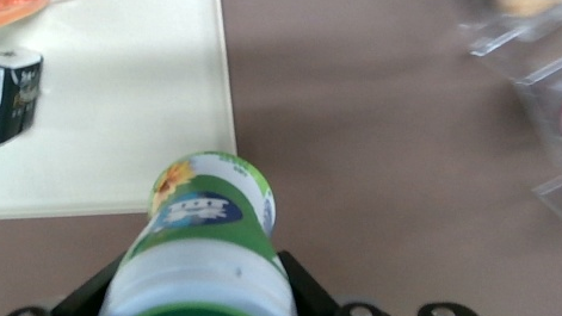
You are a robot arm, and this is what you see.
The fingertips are 0.266 m off the table.
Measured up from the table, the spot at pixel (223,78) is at 0.000 m.
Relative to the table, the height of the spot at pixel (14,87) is 0.046 m.
